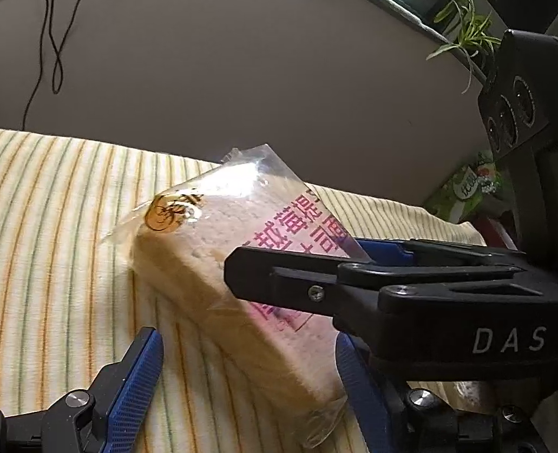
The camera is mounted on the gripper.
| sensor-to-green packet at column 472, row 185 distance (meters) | 0.758 |
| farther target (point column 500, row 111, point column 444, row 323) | point column 500, row 111 |
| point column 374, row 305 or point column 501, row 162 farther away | point column 501, row 162 |
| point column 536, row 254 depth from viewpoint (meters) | 0.103 |
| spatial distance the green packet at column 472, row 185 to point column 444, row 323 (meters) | 0.850 |
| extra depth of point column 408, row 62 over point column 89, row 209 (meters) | 0.382 |
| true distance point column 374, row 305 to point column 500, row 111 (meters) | 0.114 |
